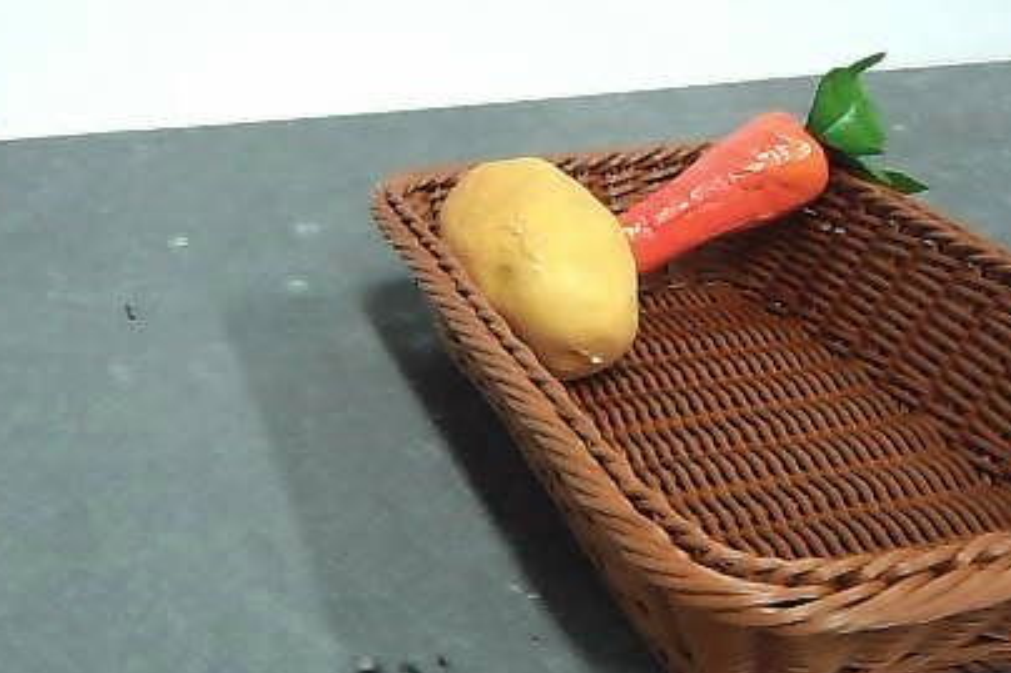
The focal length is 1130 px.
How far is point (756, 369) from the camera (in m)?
0.424
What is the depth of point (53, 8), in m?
0.660
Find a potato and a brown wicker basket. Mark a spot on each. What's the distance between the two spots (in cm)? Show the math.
Potato: pixel (526, 228), depth ≈ 38.8 cm
Brown wicker basket: pixel (864, 471), depth ≈ 36.7 cm
Gap in the image plane ≈ 13.4 cm
Depth gap = 38.8 − 36.7 = 2.1 cm
Total distance = √(gap in the image plane² + depth gap²) = √(13.4² + 2.1²) = 13.6 cm
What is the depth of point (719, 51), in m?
0.792
